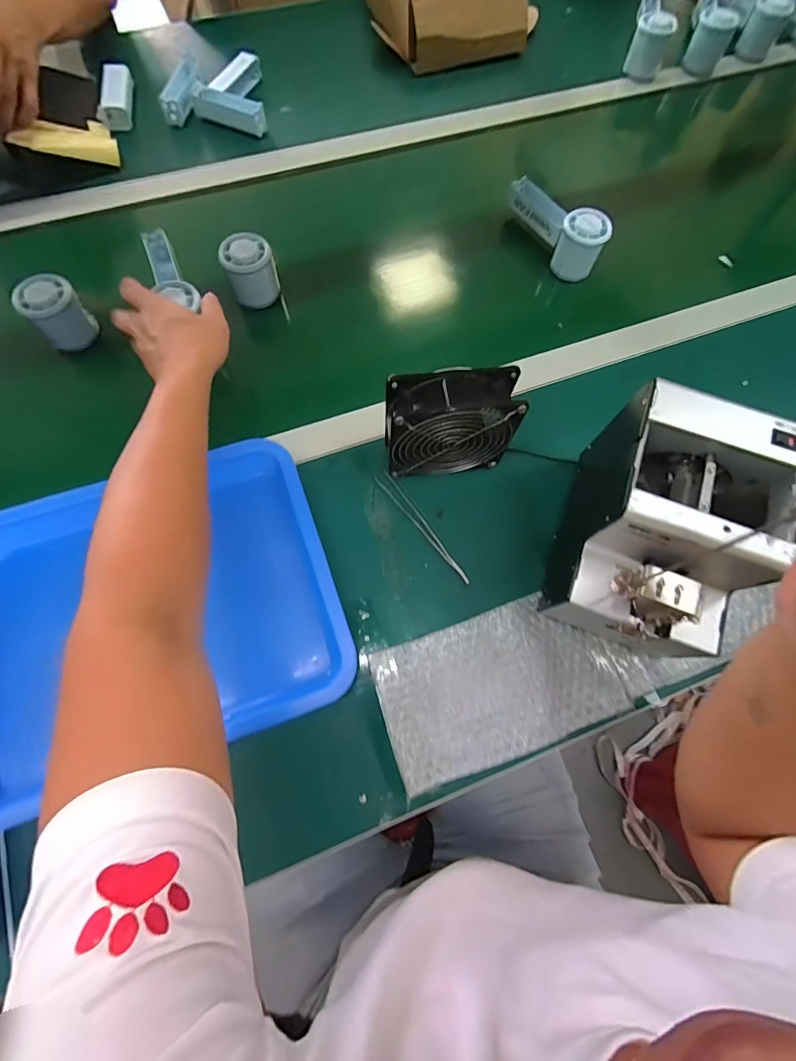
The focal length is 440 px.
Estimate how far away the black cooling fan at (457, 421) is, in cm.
42.8
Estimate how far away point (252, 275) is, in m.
0.50
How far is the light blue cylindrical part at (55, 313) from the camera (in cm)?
49.5
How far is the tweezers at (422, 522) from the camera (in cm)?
45.5
